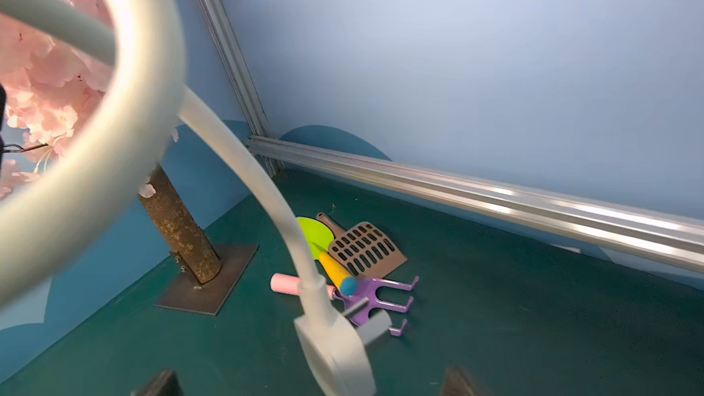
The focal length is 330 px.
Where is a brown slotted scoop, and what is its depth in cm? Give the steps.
Pixel: (361, 247)
Edge pixels: (340, 263), (372, 224)
Span in the image = √((372 − 340)² + (263 − 224)²) = 50 px
Actual span ≈ 7.9 cm
Depth = focal length × actual span ÷ span in the image = 330 × 7.9 ÷ 50 = 52.1 cm
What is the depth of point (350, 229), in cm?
58.1
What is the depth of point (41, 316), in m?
0.605
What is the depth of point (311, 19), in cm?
53.4
